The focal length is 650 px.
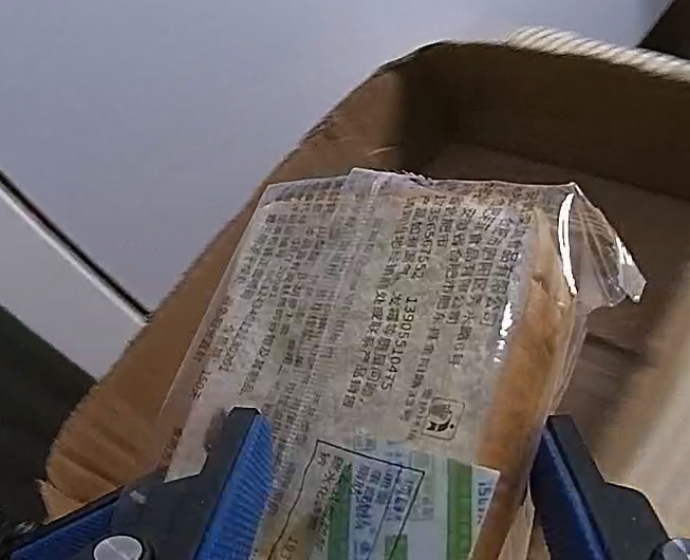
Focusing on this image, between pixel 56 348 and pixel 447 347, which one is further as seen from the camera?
pixel 56 348

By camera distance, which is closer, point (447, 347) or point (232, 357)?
point (447, 347)

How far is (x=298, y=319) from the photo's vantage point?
136 mm

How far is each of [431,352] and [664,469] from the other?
127 mm

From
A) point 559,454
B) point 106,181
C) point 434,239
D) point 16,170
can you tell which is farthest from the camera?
point 106,181

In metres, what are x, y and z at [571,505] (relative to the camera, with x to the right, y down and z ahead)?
(0.033, 0.034, 0.090)

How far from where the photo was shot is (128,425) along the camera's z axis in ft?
0.830

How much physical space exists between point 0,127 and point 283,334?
0.182 meters

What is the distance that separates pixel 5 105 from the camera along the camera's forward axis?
0.779 ft

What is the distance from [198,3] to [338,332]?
8.25 inches

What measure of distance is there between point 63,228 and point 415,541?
230 mm

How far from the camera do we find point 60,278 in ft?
0.911

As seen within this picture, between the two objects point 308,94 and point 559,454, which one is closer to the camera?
point 559,454

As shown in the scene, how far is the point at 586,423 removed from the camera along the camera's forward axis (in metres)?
0.211

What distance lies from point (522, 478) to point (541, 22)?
401 millimetres

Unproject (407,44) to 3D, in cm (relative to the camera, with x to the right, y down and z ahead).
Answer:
(3.5, -13.6, 36.0)

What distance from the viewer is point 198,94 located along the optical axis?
29.3cm

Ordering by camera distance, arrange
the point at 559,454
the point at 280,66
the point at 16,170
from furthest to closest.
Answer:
the point at 280,66 > the point at 16,170 > the point at 559,454

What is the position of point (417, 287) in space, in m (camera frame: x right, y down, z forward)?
(0.014, 0.002, 0.126)

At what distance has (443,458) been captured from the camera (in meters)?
0.108

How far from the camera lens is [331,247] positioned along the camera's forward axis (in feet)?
0.459

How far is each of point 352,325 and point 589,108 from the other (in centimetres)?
17.7

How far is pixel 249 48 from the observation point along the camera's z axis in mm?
300
